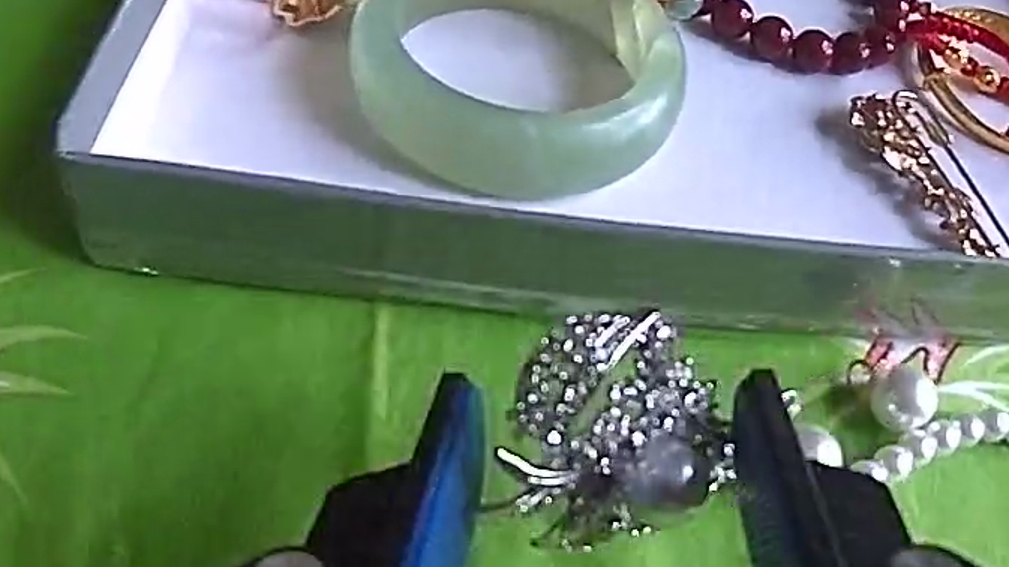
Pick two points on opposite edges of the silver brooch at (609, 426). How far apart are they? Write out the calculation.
Real size ≈ 2.8 cm
Edge pixels: (510, 444), (722, 406)
Size in the image = sqrt((722 - 510)^2 + (444 - 406)^2) = 215 px
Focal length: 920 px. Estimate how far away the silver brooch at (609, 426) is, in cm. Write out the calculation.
Distance from the camera = focal length * real size / size in the image = 920 * 2.8 / 215 = 12.0 cm
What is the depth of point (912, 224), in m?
0.216
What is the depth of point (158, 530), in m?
0.130
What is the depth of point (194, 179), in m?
0.142
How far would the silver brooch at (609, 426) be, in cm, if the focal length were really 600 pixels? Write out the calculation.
Distance from the camera = focal length * real size / size in the image = 600 * 2.8 / 215 = 7.8 cm
